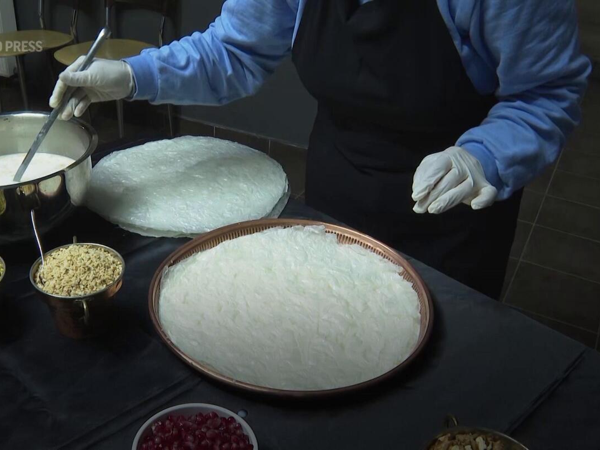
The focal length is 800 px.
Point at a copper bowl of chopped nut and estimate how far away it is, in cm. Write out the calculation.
Position in the image: (471, 439)
Opposite edges: (435, 436), (526, 446)
Size in the image = √((526 - 435)² + (446 - 436)²) = 92 px
Physical size ≈ 9.8 cm
Distance from the camera = focal length · physical size / size in the image = 800 · 9.8 / 92 = 85.2 cm
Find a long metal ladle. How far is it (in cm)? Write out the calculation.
Position in the image: (59, 107)
Opposite edges: (14, 181), (106, 27)
Size in the image = √((106 - 14)² + (181 - 27)²) = 179 px
Physical size ≈ 29.0 cm
Distance from the camera = focal length · physical size / size in the image = 800 · 29.0 / 179 = 129.6 cm
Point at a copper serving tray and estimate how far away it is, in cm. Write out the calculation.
Position in the image: (270, 223)
Opposite edges: (150, 288), (431, 308)
Size in the image = √((431 - 150)² + (308 - 288)²) = 282 px
Physical size ≈ 42.3 cm
Distance from the camera = focal length · physical size / size in the image = 800 · 42.3 / 282 = 120.0 cm
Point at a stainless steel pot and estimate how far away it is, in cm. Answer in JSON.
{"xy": [10, 199], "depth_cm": 113.4}
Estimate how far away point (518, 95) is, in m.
1.178
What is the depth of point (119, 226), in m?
1.321
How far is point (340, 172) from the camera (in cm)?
142.6
